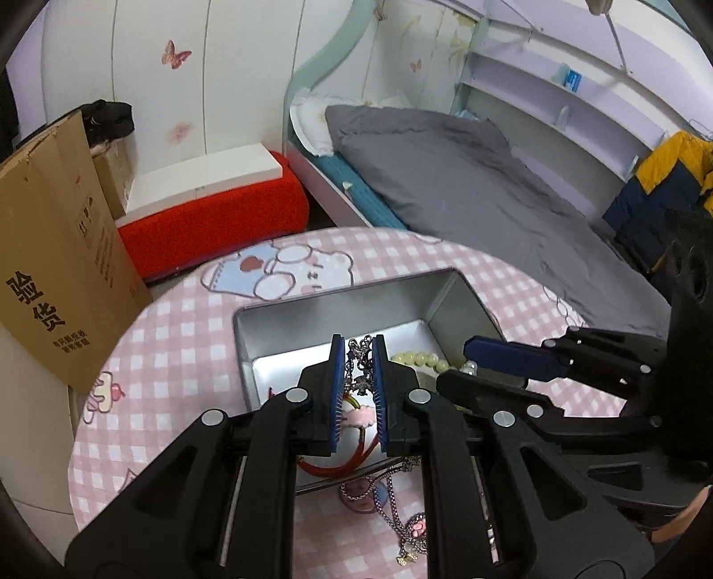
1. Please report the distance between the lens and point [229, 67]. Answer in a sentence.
The range from the camera to point [229, 67] is 78.4 cm.
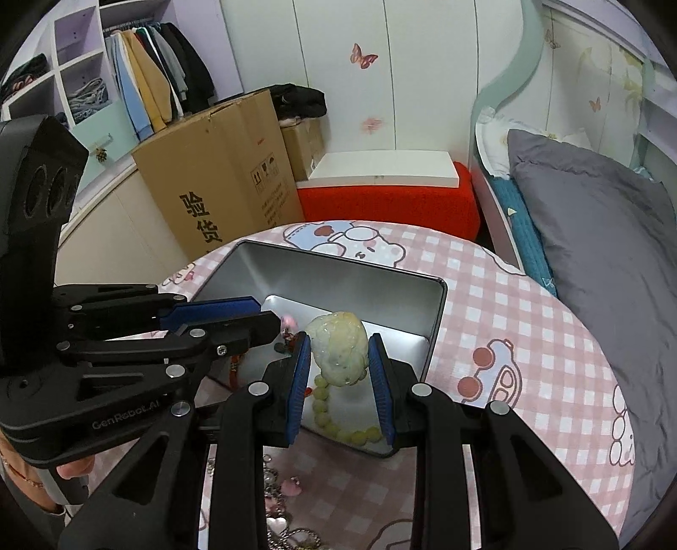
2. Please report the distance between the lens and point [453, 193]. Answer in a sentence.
The range from the camera to point [453, 193] is 92.0 cm.
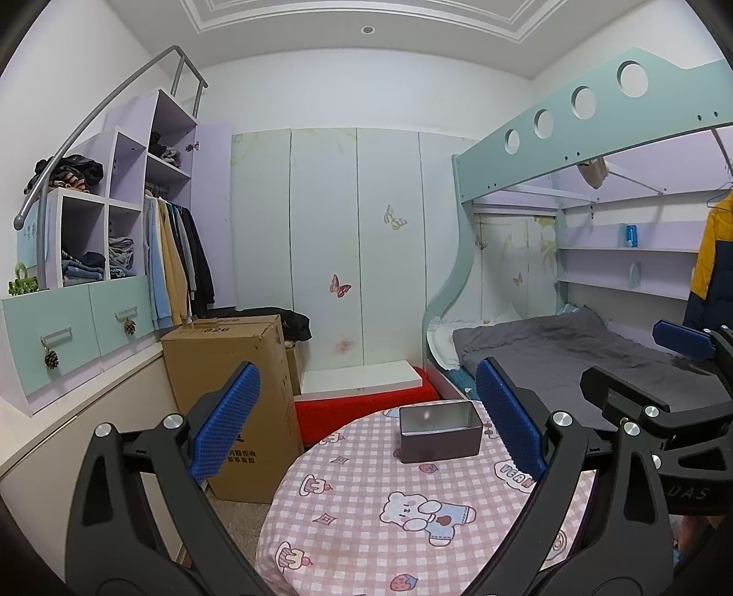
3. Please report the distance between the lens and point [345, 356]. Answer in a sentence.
The range from the camera to point [345, 356] is 166.2 cm.
